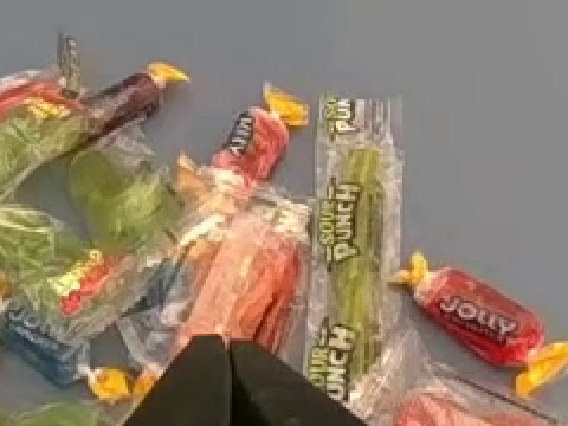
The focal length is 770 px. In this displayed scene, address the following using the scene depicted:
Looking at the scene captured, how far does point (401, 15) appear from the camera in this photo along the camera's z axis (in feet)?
0.984

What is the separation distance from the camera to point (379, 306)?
9.15 inches

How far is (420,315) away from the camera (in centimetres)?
23.2

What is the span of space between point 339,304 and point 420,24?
0.121 m

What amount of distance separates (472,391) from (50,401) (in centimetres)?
11.8

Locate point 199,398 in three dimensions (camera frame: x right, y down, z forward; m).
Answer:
(-0.009, 0.020, 0.082)

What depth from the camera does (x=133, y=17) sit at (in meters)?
0.301

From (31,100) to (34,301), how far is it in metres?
0.082

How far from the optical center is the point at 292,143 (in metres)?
0.267

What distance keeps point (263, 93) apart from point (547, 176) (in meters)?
0.097

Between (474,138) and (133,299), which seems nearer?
(133,299)

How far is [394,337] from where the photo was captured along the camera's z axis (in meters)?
0.228

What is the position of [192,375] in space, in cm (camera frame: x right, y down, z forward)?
(-1.1, 1.9, 9.0)

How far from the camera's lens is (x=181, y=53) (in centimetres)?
29.0

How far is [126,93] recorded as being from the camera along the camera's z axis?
27.1 cm

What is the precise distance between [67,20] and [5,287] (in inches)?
5.03

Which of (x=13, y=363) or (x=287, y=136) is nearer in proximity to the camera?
(x=13, y=363)

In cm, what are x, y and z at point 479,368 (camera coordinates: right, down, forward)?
(5.3, 4.3, 22.4)

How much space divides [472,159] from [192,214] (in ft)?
0.307

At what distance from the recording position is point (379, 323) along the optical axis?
0.230 m
